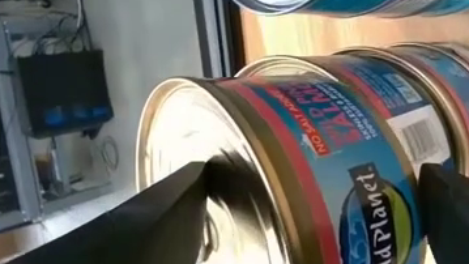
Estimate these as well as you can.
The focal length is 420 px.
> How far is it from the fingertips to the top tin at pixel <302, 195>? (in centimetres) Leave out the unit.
2.1
